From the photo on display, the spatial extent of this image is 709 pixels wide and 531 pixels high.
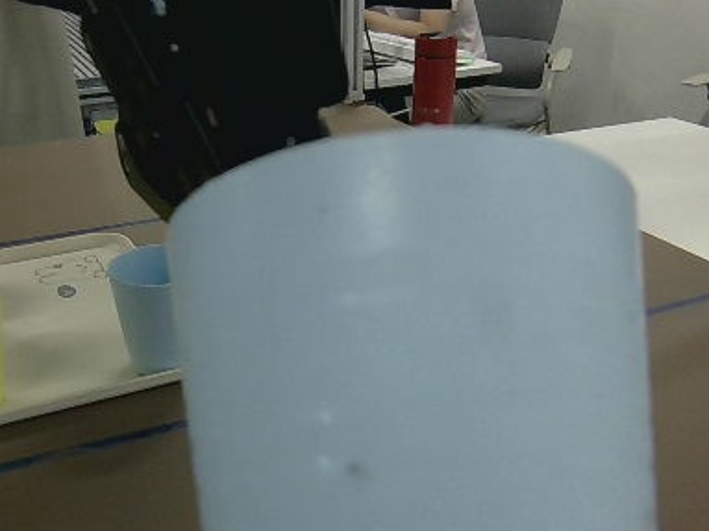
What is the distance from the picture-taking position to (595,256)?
0.415ft

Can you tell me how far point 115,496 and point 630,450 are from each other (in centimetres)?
44.6

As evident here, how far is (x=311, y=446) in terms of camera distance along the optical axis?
11.5cm

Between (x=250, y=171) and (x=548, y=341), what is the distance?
0.048 m

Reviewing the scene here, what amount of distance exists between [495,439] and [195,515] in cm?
42.3

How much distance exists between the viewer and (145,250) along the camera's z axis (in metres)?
0.656

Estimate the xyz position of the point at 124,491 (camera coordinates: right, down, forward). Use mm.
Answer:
(-141, 140, 517)

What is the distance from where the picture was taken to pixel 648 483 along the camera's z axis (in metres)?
0.130

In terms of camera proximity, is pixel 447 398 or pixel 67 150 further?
pixel 67 150

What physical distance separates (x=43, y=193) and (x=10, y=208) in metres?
0.058

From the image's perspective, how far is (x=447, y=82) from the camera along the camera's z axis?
52.79 inches

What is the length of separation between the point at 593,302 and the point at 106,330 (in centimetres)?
63.1

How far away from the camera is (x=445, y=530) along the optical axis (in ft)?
0.365

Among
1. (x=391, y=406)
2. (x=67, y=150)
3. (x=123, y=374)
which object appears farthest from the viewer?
(x=67, y=150)

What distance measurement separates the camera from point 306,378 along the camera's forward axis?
11.6 cm

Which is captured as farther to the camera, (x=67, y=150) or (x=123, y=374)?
(x=67, y=150)

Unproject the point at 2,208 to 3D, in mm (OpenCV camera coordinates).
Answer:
(-418, -68, 984)

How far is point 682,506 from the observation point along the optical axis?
52.2cm

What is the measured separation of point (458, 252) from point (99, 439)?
1.647ft

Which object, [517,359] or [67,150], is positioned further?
[67,150]

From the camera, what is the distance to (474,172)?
0.120 m

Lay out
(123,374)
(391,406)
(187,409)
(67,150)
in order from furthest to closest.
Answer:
1. (67,150)
2. (123,374)
3. (187,409)
4. (391,406)

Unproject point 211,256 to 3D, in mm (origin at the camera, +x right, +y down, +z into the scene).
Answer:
(-21, -1, 127)
